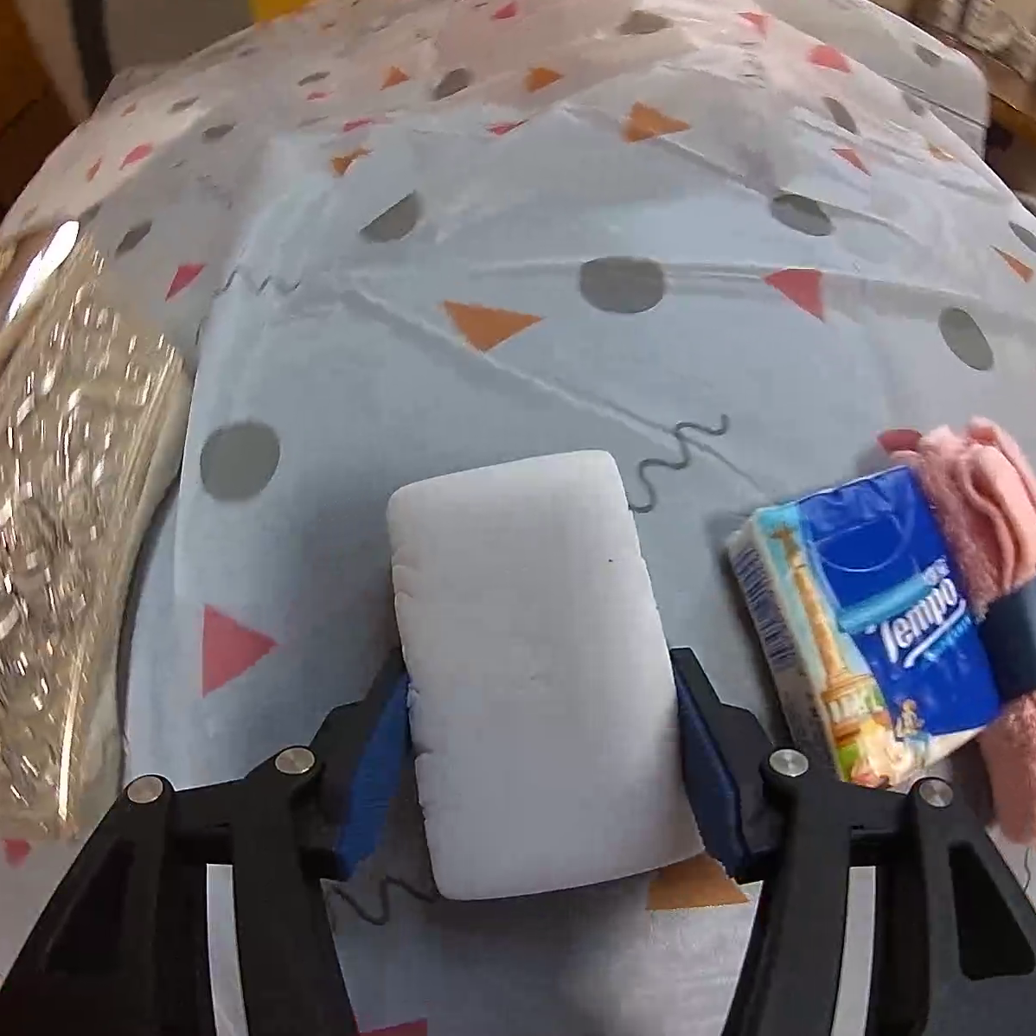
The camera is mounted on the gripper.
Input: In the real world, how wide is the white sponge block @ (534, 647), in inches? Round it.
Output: Just about 2 inches.
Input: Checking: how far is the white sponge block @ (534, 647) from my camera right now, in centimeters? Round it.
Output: Depth: 10 centimeters.
